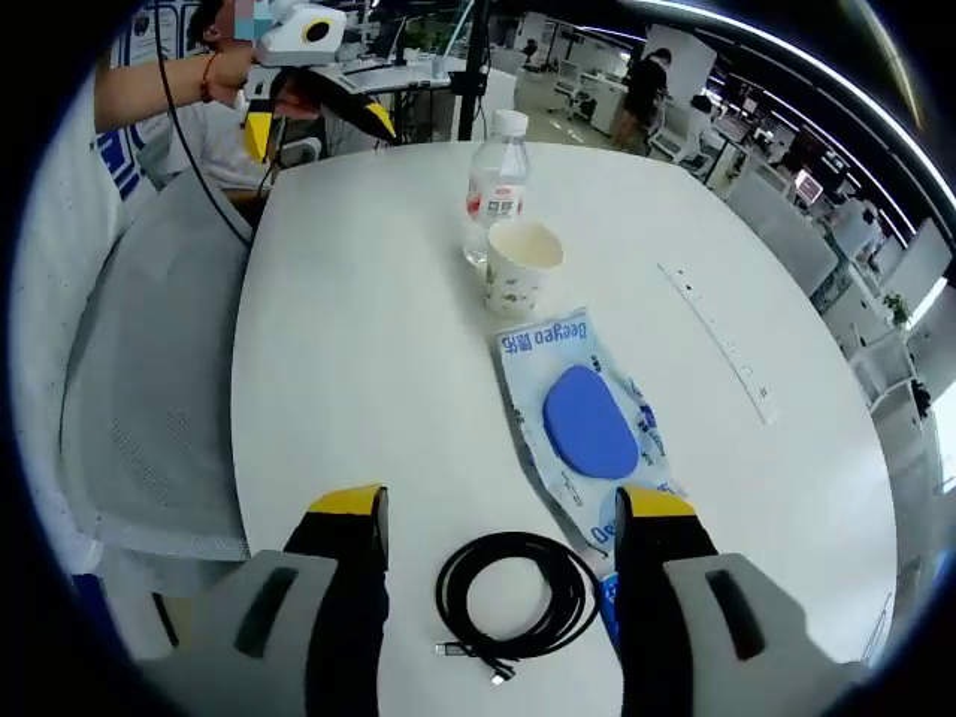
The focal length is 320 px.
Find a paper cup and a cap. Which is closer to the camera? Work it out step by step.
Paper cup: at (526, 254), depth ≈ 30.0 cm
Cap: at (510, 123), depth ≈ 22.2 cm
Compare the depths: 22.2 < 30.0
Closer: cap
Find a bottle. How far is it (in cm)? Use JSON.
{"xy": [499, 165], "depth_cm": 25.2}
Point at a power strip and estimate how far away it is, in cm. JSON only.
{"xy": [758, 392], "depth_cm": 32.1}
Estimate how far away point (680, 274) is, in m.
0.426
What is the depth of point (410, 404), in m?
0.255
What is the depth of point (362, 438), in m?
0.231
